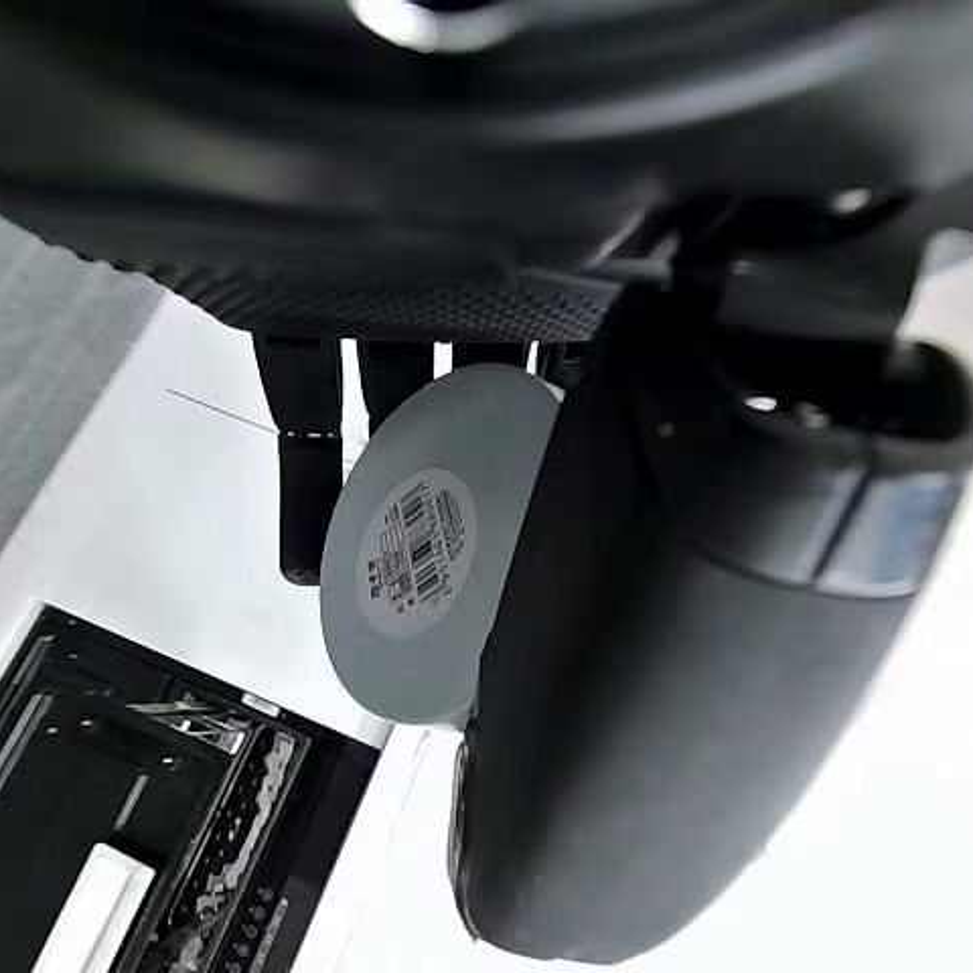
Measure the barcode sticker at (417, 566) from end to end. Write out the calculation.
Actual size ≈ 2.8 cm
Endpoints: (417, 475), (417, 631)
Size in the image = 631 - 475 = 156 px
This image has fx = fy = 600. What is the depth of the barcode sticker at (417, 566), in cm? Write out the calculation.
Distance = focal length * actual size / size in the image = 600 * 2.8 / 156 = 10.8 cm
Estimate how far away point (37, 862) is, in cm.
58.6
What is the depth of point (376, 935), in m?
0.88
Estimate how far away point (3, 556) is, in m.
1.01
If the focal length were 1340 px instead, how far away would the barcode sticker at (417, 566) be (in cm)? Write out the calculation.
Distance = focal length * actual size / size in the image = 1340 * 2.8 / 156 = 24.1 cm
